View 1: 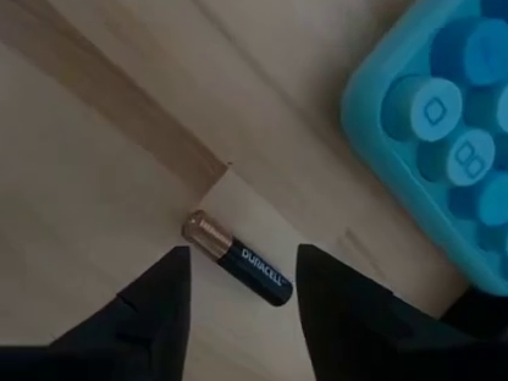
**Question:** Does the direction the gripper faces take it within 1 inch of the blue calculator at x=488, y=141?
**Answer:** No

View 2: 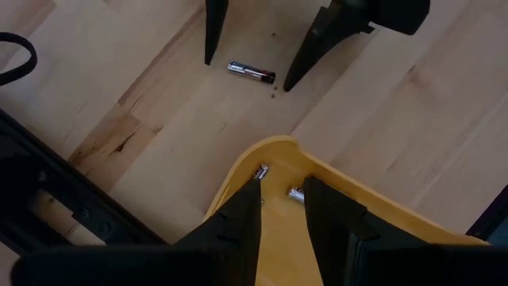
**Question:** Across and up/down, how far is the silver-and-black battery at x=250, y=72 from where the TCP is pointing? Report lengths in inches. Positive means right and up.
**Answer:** (-0.6, +1.5)

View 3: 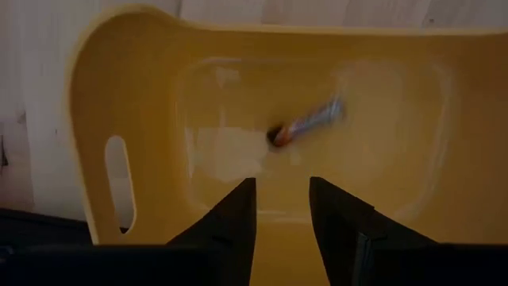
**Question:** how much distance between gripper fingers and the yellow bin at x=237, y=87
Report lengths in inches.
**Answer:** 3.0

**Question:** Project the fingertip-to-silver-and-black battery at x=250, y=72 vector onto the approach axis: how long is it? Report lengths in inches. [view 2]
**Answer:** 5.6

